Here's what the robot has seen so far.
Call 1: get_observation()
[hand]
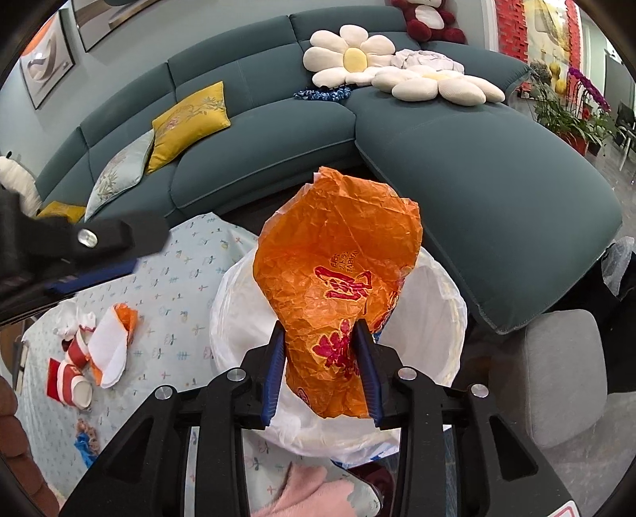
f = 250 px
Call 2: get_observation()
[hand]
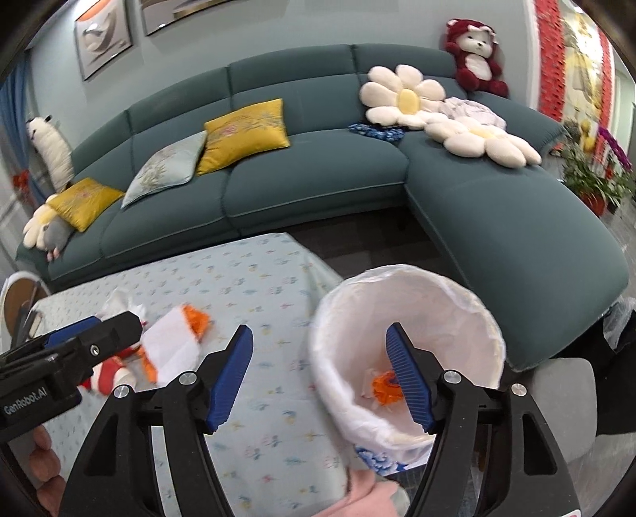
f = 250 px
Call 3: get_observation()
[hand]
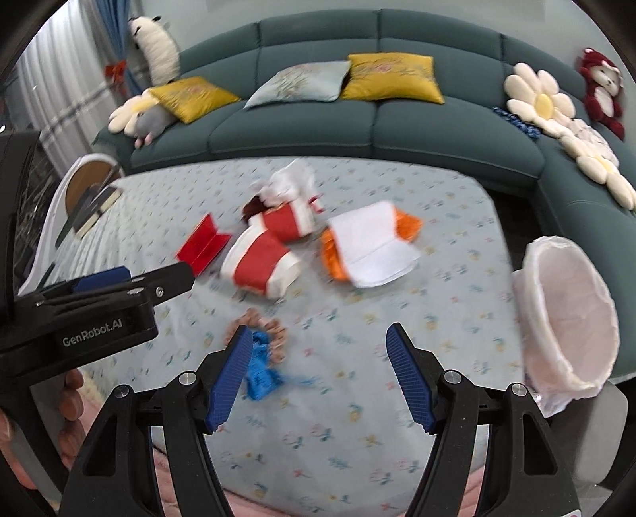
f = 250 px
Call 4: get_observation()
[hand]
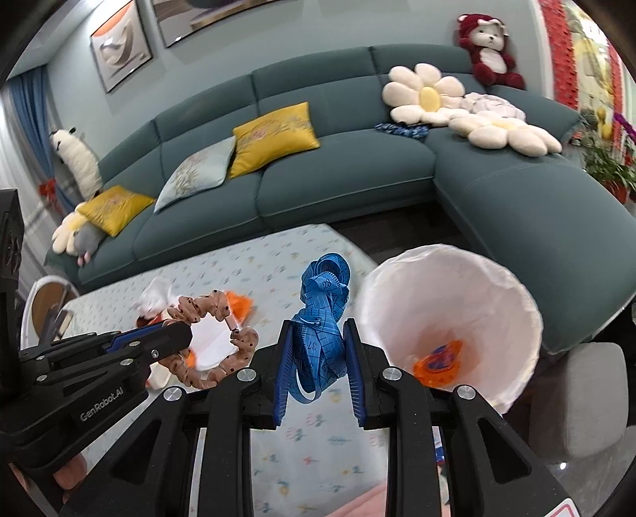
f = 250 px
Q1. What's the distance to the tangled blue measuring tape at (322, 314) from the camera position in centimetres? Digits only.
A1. 11.6

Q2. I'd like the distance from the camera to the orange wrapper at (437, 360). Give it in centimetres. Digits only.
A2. 41.7

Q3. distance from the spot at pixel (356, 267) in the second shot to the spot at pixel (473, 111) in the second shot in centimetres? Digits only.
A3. 108.8

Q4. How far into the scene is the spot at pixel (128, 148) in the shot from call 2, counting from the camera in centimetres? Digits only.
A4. 107.0

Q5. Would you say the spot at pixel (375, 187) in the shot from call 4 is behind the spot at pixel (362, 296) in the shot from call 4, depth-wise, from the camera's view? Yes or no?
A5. Yes

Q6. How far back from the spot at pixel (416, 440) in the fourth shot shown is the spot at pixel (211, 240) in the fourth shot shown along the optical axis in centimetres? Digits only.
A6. 88.7

